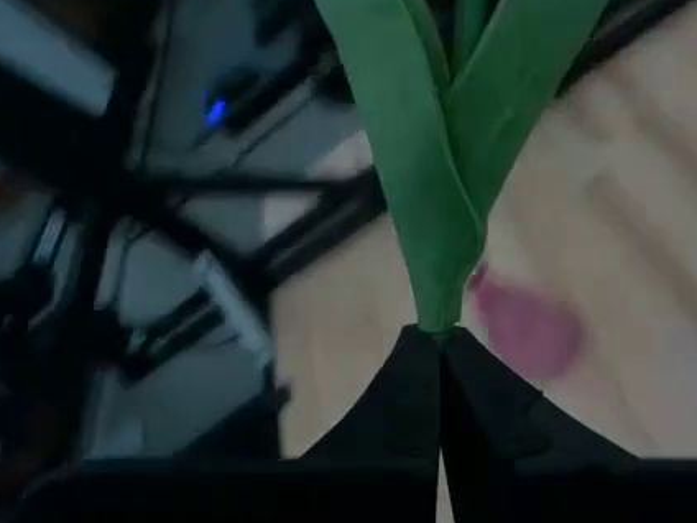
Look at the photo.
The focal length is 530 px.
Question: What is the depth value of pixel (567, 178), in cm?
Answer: ~50.9 centimetres

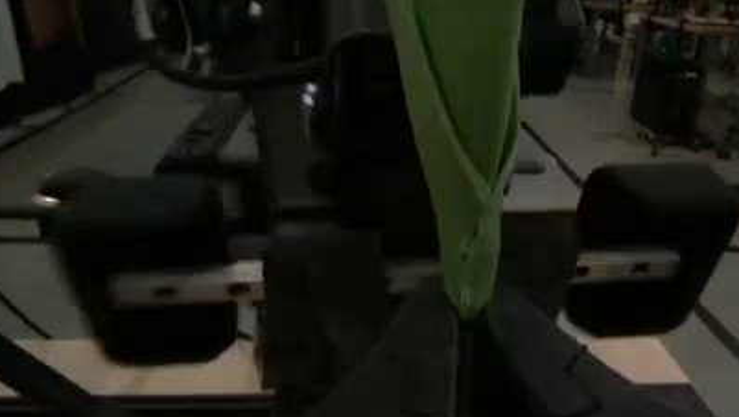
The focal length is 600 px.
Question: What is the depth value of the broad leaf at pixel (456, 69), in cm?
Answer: ~9.4 centimetres

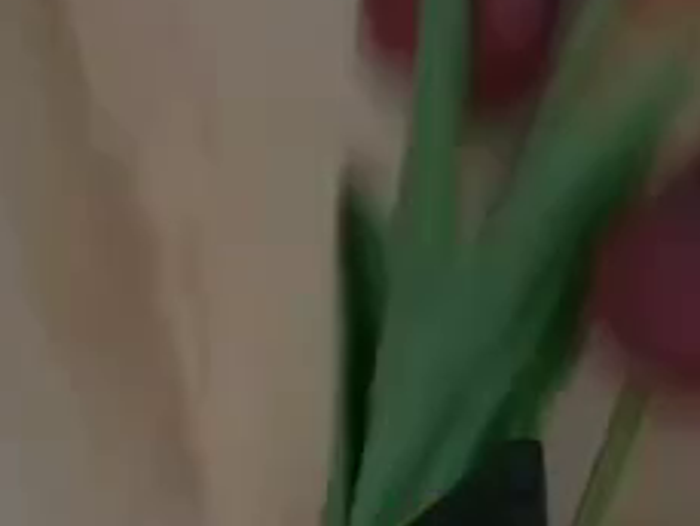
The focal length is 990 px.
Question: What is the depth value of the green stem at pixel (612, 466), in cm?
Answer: ~16.6 centimetres

